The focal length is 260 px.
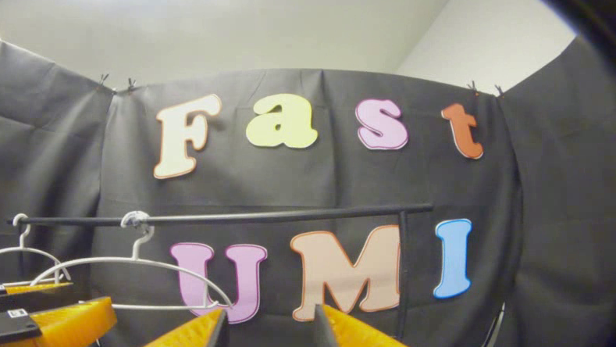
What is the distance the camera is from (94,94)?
2.428 ft

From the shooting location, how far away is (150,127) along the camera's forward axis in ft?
2.67

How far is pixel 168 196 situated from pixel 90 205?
1.049 feet

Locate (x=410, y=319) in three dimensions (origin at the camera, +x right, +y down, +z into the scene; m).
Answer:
(0.349, 0.496, 0.616)

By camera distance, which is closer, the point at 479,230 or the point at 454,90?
the point at 479,230

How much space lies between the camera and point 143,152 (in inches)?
30.44

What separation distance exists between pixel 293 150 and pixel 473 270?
78.7cm

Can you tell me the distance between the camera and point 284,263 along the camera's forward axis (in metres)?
0.66

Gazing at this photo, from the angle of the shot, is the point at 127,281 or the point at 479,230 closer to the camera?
the point at 127,281

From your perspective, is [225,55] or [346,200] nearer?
[346,200]

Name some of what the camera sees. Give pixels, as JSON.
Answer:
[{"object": "larger hanger", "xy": [134, 259]}]

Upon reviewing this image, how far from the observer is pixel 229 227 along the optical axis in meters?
0.69

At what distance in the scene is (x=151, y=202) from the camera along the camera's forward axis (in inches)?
27.76

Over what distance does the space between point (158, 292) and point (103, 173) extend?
0.56 meters

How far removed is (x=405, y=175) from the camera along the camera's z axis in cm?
78.4

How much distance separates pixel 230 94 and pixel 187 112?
6.99 inches

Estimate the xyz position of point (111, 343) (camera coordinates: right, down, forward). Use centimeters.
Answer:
(-68.9, 67.9, 47.6)

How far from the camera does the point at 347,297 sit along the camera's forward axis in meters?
0.63
